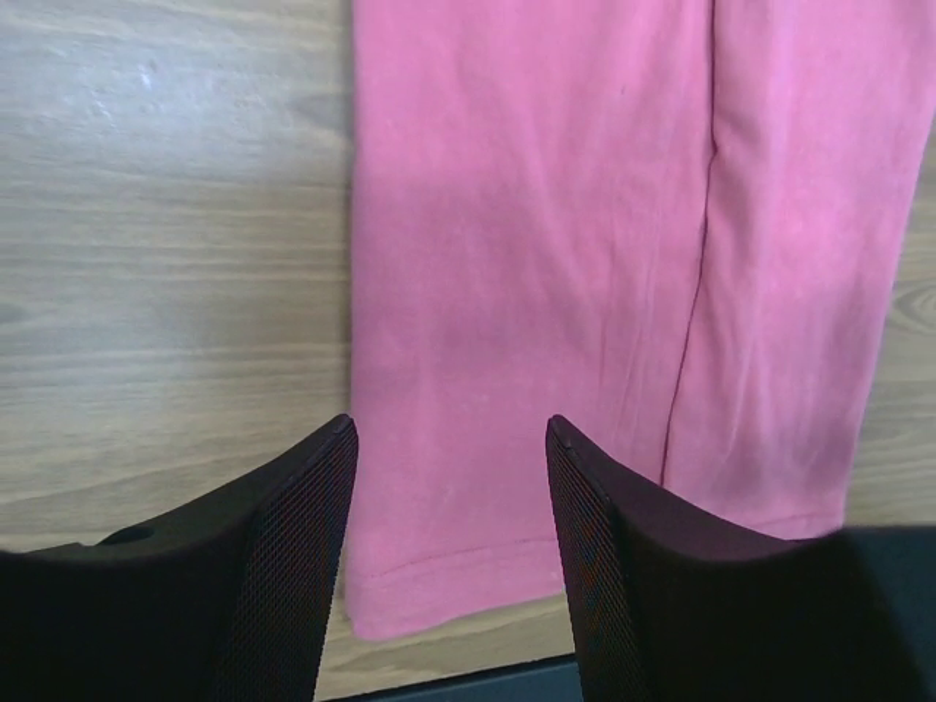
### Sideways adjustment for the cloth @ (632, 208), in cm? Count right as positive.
7.0

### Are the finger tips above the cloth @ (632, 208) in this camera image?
no

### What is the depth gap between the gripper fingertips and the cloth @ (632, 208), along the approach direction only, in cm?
11.0

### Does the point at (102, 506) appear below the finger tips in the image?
yes

